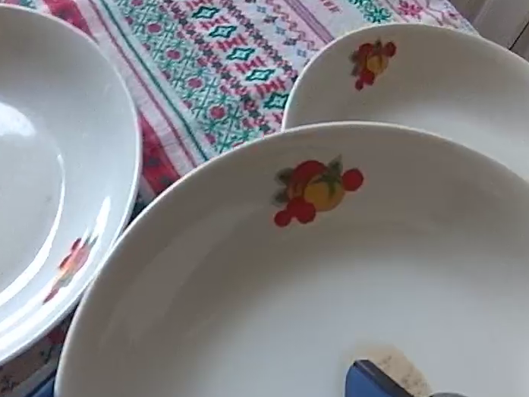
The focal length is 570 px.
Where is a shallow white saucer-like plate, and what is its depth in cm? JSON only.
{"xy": [447, 83], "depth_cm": 26.4}
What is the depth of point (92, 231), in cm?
20.4
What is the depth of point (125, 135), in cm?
21.4
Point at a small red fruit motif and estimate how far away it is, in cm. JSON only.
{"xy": [316, 186], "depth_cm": 15.8}
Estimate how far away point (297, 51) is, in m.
0.281
